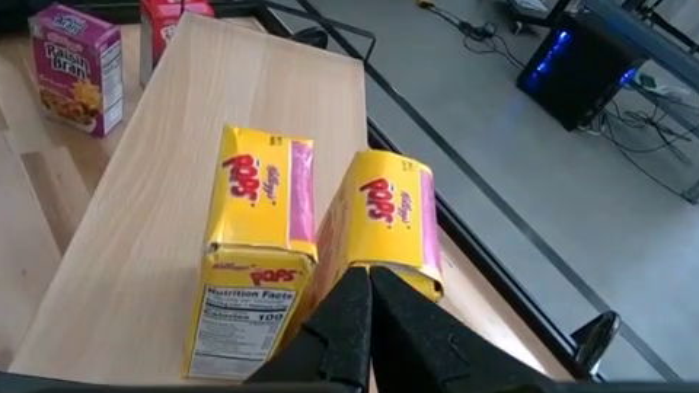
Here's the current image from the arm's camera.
Prompt: Can you tell how far point [236, 286] is from the camera, in millimeters? Leave out the unit.
Response: 175

Prompt: Distance from camera: which is greater, point [210, 109] or point [513, 217]?
Response: point [513, 217]

Prompt: Need depth of point [147, 262] from the camera. Report lengths in millimeters. Leave out the unit.
Response: 284

Prompt: How far apart are point [147, 262] and point [3, 310] in real space, point to point, in millimeters? Leave out the unit.
Response: 191

Prompt: Say which is nearer to the lens: point [3, 310] or point [692, 6].
Response: point [3, 310]

Prompt: Could you estimate how far point [89, 232] is from the camera, in millimeters? Leave out the unit.
Response: 285

